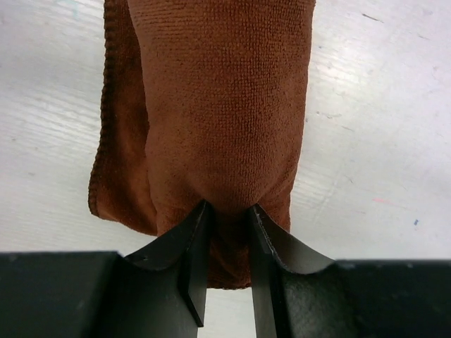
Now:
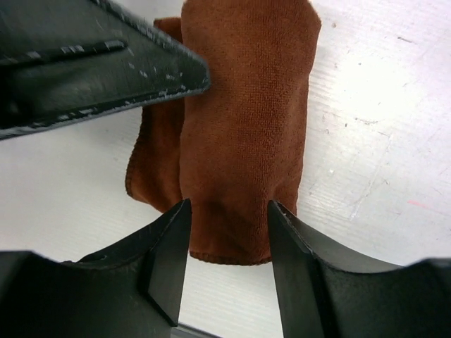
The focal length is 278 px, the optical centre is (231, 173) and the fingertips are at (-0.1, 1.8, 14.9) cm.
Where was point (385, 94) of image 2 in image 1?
[349, 82]
